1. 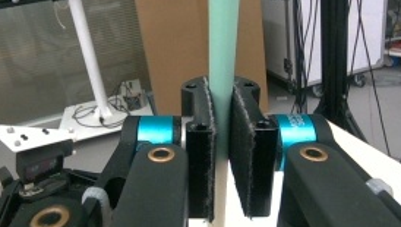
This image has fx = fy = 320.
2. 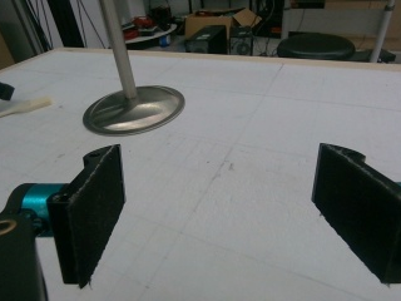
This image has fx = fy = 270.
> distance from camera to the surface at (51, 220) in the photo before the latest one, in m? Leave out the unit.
0.05
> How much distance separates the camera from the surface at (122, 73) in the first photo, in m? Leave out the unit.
2.76
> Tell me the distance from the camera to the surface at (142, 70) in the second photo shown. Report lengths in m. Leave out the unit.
0.52
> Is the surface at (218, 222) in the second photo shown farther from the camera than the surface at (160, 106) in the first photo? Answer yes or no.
No.
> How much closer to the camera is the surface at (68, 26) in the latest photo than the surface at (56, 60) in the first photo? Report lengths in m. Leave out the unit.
1.07
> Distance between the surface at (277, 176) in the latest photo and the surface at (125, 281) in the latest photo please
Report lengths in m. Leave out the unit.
0.16
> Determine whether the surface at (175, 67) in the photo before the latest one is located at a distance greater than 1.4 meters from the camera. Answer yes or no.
Yes.
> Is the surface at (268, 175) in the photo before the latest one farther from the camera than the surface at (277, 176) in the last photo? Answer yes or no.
No.
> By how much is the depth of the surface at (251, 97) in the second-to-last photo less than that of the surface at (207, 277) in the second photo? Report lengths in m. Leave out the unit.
0.09
